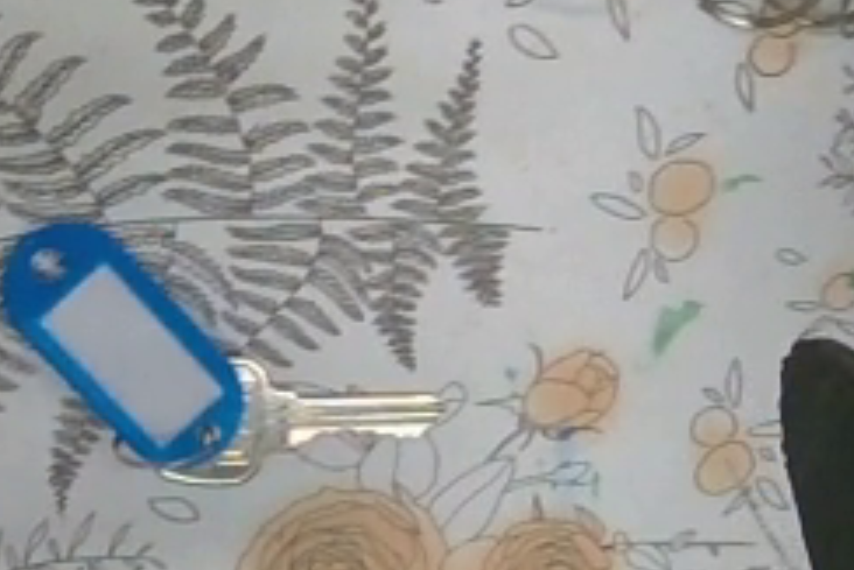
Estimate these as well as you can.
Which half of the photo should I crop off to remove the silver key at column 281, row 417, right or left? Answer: left
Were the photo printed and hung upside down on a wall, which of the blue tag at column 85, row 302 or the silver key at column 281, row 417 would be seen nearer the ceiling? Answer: the silver key
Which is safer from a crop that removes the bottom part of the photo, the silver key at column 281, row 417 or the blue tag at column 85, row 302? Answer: the blue tag
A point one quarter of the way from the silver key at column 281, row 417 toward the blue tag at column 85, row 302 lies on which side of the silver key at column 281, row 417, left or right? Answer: left
